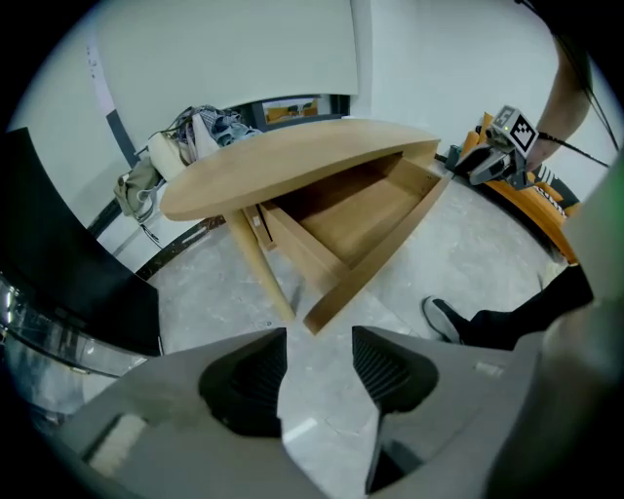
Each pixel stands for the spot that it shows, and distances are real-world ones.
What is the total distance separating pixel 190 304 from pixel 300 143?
29.70 inches

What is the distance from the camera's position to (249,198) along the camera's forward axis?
0.138 metres

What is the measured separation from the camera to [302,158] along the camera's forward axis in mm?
184

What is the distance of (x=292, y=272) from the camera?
590 mm

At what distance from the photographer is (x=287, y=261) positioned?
0.623 meters

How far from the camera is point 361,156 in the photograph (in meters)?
0.185

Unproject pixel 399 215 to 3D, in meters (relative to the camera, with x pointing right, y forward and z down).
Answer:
(0.162, 0.256, -0.070)

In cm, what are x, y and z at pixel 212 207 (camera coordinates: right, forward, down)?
(-10.9, 13.3, -4.8)

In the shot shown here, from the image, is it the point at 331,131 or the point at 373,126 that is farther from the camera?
the point at 373,126

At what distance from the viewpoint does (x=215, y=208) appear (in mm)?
135

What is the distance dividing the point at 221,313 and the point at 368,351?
61.5 centimetres

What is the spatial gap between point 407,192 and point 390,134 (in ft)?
0.543

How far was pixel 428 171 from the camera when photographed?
0.254 meters

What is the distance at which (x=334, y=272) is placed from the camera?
128 mm

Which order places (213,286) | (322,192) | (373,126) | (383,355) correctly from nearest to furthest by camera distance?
(383,355), (322,192), (373,126), (213,286)

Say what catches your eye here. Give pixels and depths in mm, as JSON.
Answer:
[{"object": "drawer", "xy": [366, 218], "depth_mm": 254}]

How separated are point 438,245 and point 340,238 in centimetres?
68.3

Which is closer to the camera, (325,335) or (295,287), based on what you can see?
(325,335)
